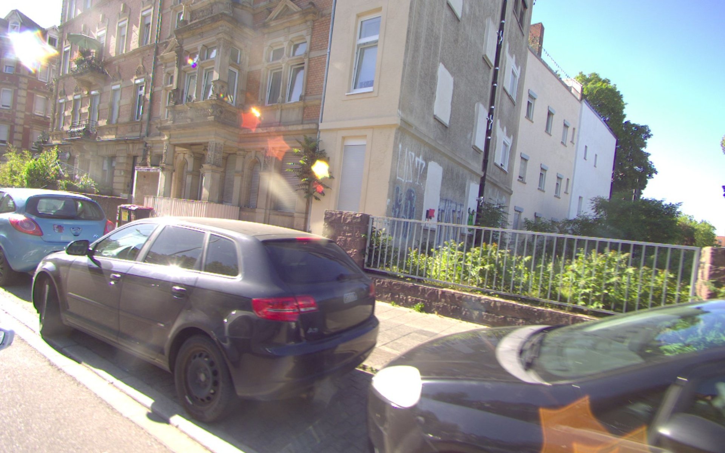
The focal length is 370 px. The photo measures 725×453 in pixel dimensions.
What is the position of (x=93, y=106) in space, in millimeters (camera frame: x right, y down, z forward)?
(-16774, -7760, 23049)

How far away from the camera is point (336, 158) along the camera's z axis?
38.1 ft

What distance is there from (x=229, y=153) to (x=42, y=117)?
3868 centimetres

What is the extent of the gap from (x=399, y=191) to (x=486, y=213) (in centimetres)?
642

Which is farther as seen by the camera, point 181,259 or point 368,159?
point 368,159

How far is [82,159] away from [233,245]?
26.4 m

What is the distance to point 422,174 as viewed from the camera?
1212 centimetres

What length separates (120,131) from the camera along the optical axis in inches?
806

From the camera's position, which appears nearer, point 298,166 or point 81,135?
point 298,166

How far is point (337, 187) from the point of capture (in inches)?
456

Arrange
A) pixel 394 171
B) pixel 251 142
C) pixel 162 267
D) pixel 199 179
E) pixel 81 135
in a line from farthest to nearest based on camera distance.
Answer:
pixel 81 135 → pixel 199 179 → pixel 251 142 → pixel 394 171 → pixel 162 267

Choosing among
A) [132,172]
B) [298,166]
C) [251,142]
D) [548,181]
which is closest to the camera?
[298,166]

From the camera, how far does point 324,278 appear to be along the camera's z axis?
116 inches

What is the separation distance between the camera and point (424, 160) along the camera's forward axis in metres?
12.1

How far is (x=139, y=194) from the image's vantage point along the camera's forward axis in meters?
18.4

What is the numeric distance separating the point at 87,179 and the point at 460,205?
19153 mm

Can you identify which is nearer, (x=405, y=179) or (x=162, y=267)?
(x=162, y=267)

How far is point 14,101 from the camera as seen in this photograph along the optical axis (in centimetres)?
3779

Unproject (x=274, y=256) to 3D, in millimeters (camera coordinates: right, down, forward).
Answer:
(-674, 142, 2804)

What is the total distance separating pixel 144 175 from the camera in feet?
60.8

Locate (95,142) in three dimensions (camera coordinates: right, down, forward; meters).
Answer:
(-15.45, -5.19, 21.43)

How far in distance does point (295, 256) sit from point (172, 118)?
48.6 feet

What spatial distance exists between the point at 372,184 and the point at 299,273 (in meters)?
8.10
